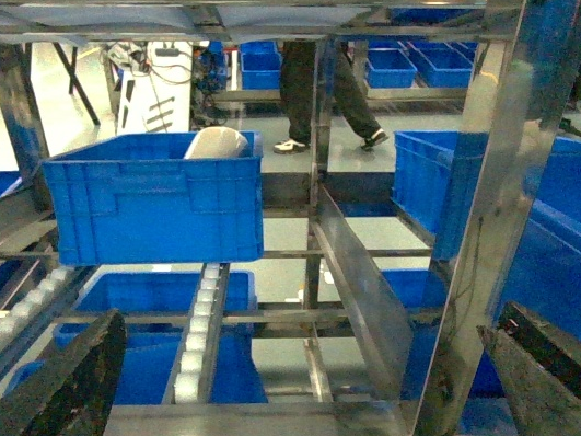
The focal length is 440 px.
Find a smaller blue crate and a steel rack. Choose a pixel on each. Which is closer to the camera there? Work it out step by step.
Smaller blue crate: pixel (154, 208), depth ≈ 65.3 cm
Steel rack: pixel (483, 170), depth ≈ 25.6 cm
Depths: 25.6 < 65.3
Closer to the camera: steel rack
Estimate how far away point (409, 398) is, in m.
0.377
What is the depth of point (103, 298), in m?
1.158
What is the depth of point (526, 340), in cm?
9.0
